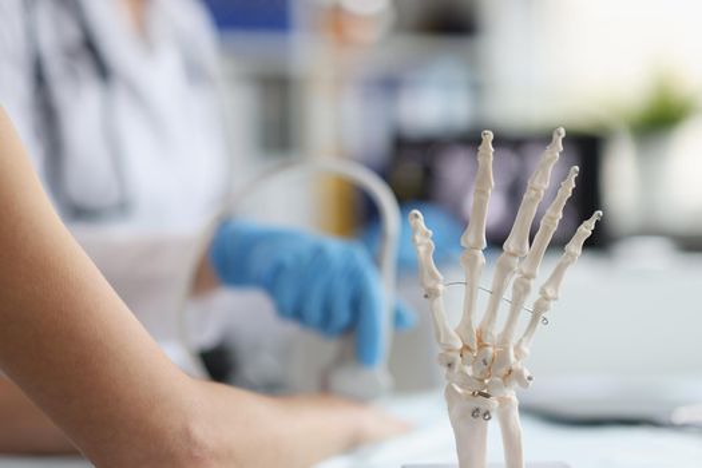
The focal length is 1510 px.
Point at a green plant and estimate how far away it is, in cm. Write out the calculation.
Location: (662, 107)
Edge pixels: (631, 130), (686, 91)
Span in the image = √((686 - 631)² + (130 - 91)²) = 67 px
True span ≈ 13.7 cm
Depth = focal length · true span / span in the image = 1510 · 13.7 / 67 = 308.8 cm
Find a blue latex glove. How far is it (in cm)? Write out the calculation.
Location: (309, 280)
Edge pixels: (215, 234), (403, 328)
Span in the image = √((403 - 215)² + (328 - 234)²) = 210 px
True span ≈ 18.1 cm
Depth = focal length · true span / span in the image = 1510 · 18.1 / 210 = 130.1 cm
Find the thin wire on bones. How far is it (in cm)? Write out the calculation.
Location: (503, 298)
Edge pixels: (445, 282), (547, 318)
Span in the image = √((547 - 445)² + (318 - 282)²) = 108 px
True span ≈ 6.8 cm
Depth = focal length · true span / span in the image = 1510 · 6.8 / 108 = 95.1 cm
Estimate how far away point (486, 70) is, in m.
3.198
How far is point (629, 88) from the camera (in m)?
3.247
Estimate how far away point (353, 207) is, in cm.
306.1
